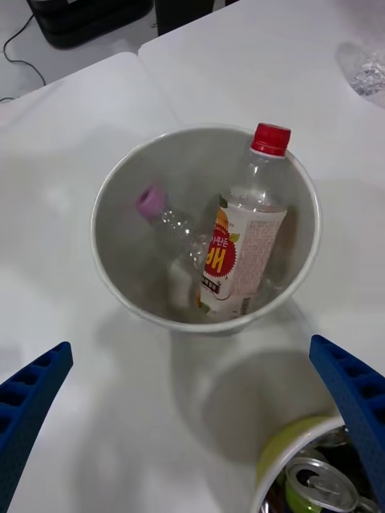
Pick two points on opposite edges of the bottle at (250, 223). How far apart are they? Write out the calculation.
True size ≈ 6.0 cm
Edge pixels: (217, 212), (276, 233)
Size in pixels = √((276 - 217)² + (233 - 212)²) = 63 px
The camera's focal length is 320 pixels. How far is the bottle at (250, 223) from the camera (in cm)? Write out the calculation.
Distance = focal length · true size / size in pixels = 320 · 6.0 / 63 = 30.5 cm
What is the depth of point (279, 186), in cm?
30.2
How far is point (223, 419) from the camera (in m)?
0.421
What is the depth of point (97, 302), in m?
0.503
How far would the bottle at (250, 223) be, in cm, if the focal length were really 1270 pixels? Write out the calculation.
Distance = focal length · true size / size in pixels = 1270 · 6.0 / 63 = 121.0 cm
